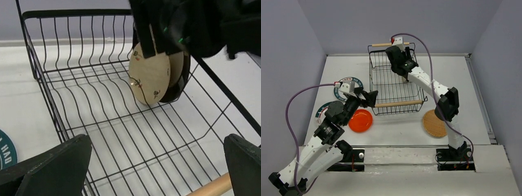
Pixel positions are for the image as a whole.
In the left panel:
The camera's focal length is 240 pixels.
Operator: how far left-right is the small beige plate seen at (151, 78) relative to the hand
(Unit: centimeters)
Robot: left: 2.8 centimeters
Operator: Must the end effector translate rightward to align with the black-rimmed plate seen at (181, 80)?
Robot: yes
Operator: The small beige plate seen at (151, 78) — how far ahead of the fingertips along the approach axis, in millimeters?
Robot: 323 millimeters
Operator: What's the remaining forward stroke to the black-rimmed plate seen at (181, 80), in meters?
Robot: 0.282 meters
